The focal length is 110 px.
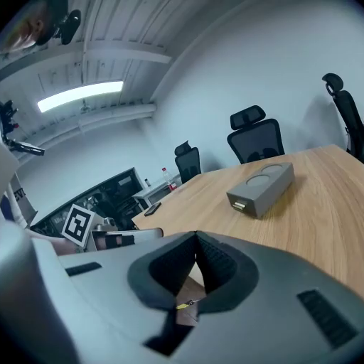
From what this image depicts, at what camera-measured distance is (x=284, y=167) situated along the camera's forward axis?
0.866 feet

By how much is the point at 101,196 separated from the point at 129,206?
1.122 metres

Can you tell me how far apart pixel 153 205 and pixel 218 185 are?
1.628 ft

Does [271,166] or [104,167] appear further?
[104,167]

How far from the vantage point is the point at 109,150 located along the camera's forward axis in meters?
2.363

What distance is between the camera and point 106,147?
232.5 centimetres

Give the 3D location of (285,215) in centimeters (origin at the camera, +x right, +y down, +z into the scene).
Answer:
(25.6, 8.6, 19.3)

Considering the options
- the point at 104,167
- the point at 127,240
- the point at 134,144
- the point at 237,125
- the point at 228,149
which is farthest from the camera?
the point at 134,144

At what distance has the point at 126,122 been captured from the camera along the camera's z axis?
8.400 feet

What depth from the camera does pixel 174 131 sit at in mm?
2245

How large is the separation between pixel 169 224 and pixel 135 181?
2540 millimetres

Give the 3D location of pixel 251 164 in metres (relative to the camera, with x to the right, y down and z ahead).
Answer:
(0.493, -0.124, 0.660)

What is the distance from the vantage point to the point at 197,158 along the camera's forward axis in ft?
5.103

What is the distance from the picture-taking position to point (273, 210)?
231 millimetres

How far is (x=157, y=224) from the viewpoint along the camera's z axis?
0.520m

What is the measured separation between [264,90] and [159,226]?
1.736 m

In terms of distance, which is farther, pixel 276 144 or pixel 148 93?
pixel 148 93

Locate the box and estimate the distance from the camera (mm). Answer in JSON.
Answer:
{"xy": [261, 187], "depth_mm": 253}
